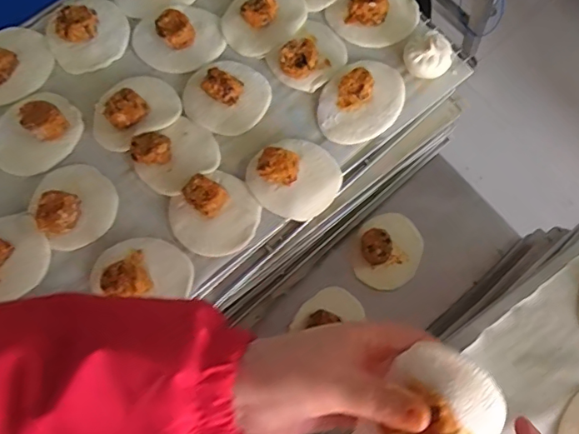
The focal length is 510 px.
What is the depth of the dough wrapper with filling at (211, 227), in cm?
53.0
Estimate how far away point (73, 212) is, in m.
0.514
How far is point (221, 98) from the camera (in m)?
0.550
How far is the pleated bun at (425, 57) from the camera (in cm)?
57.8
